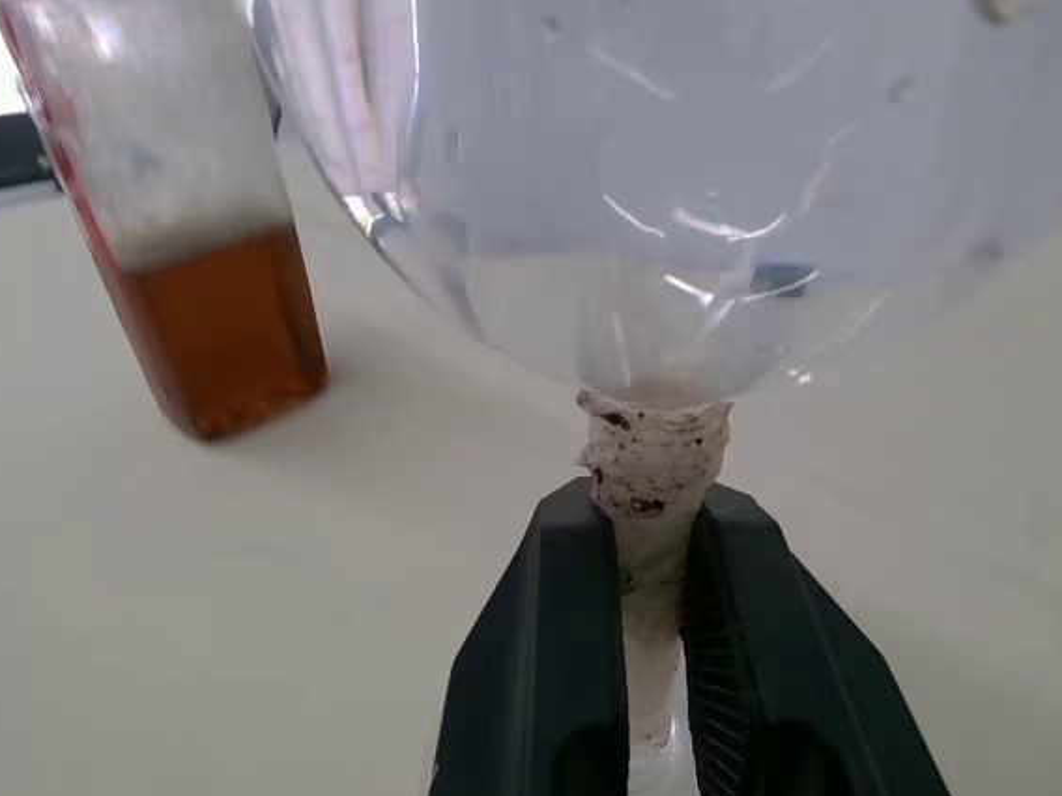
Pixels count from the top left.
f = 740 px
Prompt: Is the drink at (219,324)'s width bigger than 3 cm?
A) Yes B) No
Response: A)

